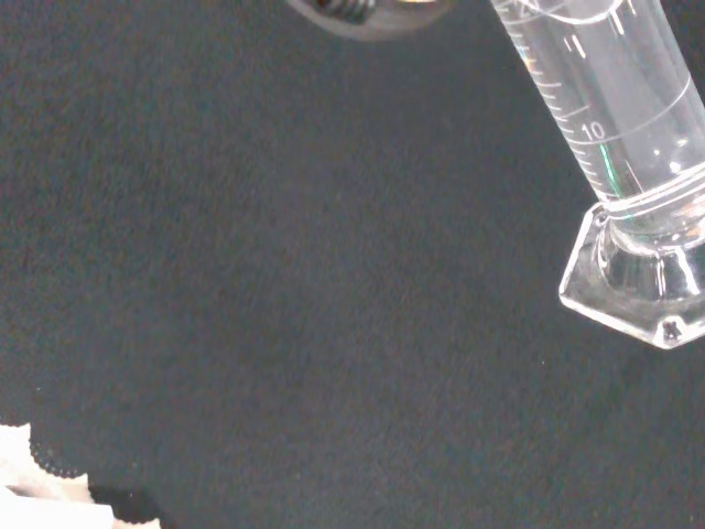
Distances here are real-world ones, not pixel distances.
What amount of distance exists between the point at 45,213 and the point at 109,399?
0.270 ft

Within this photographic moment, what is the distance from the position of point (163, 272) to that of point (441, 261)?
11.4 centimetres

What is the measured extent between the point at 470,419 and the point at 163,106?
0.178 meters

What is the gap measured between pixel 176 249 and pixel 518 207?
0.139m

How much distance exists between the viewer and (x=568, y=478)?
283mm

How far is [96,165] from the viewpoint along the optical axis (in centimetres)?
27.3

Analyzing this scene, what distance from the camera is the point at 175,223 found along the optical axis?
27.5 centimetres

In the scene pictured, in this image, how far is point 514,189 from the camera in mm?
265

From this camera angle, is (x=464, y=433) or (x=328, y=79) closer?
(x=328, y=79)

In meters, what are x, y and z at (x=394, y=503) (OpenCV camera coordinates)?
(0.017, 0.102, 0.289)

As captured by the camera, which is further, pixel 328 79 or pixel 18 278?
pixel 18 278

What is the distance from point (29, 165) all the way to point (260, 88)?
100 millimetres

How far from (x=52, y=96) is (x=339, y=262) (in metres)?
0.132

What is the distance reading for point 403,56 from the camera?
259mm

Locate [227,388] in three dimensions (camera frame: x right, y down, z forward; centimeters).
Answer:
(-5.4, 5.2, 28.5)

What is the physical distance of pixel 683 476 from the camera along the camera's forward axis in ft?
0.917

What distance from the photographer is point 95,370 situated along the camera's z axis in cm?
28.7

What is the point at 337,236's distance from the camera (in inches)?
10.70

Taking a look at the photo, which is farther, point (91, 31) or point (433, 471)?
point (433, 471)

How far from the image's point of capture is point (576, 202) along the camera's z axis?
0.264 meters

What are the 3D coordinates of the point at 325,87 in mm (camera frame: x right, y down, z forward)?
(-12, -69, 263)
